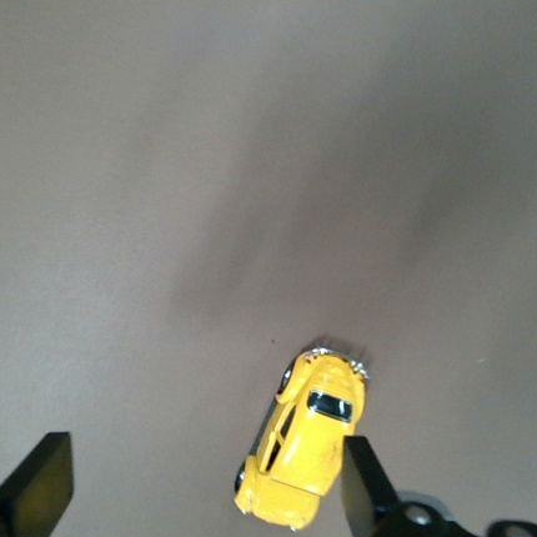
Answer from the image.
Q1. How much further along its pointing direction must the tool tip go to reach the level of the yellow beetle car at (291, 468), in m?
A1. 0.090 m

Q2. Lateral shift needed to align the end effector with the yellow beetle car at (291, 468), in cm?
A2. 3.8 cm right

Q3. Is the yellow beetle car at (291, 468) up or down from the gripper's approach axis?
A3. down

